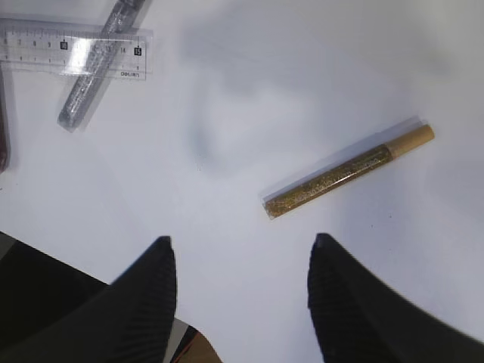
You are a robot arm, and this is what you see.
Operator: In the camera image, which one lacks the other on its right side: the gold glue stick at (348,170) or the silver glue stick at (97,79)?
Robot: the gold glue stick
Operator: If the gold glue stick at (348,170) and the silver glue stick at (97,79) were both pushed leftward across the camera's view, which of the gold glue stick at (348,170) or the silver glue stick at (97,79) would be in the lead?
Robot: the silver glue stick
Operator: Which has less clearance from the photo's top edge, the silver glue stick at (97,79) or the gold glue stick at (348,170)?
Robot: the silver glue stick
